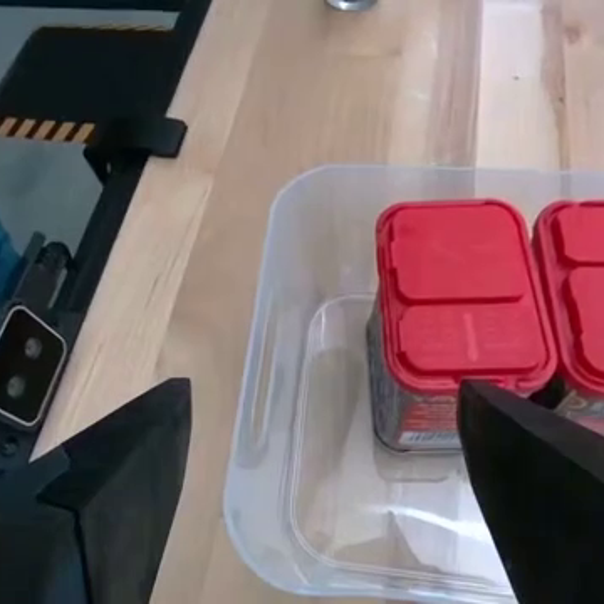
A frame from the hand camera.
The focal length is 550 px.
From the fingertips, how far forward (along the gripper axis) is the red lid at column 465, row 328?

1.8 inches.

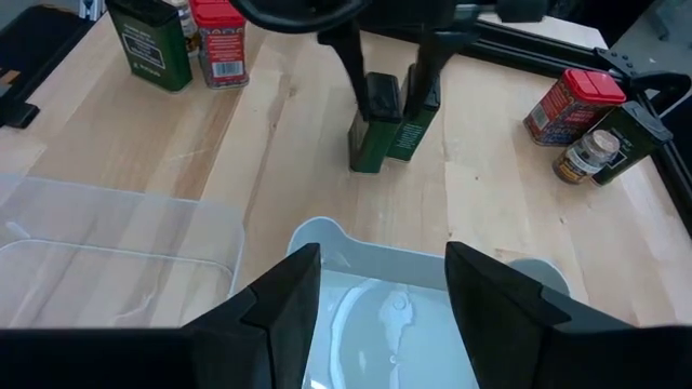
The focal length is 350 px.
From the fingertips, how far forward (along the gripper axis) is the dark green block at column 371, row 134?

8.4 inches.

